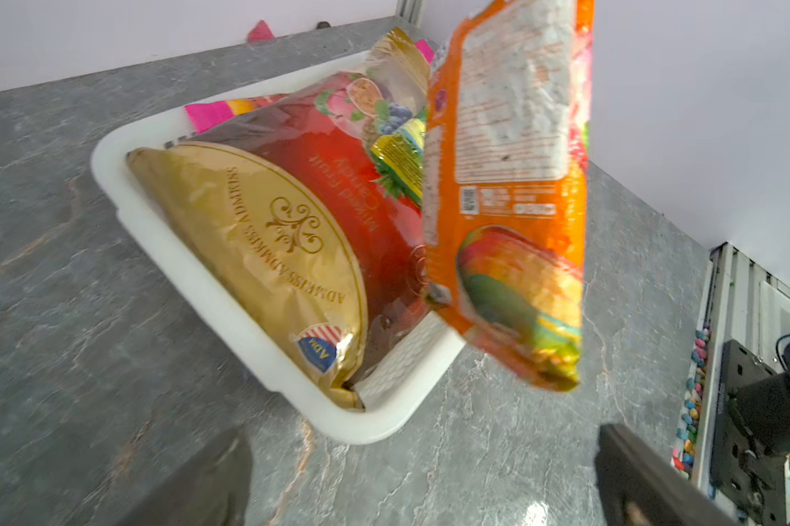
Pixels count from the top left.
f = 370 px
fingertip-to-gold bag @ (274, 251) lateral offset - left 0.087 metres
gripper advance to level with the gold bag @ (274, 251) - 0.132 metres
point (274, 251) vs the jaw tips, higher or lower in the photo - higher
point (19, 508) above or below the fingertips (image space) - below
